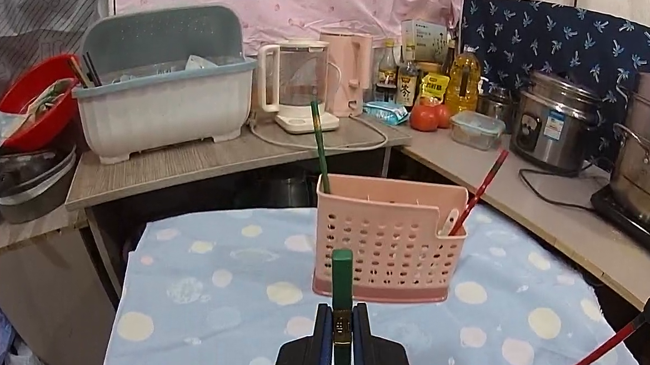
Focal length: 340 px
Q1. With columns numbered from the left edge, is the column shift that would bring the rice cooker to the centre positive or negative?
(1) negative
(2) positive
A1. 1

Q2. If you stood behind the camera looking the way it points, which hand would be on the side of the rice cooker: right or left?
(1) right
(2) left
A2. 1

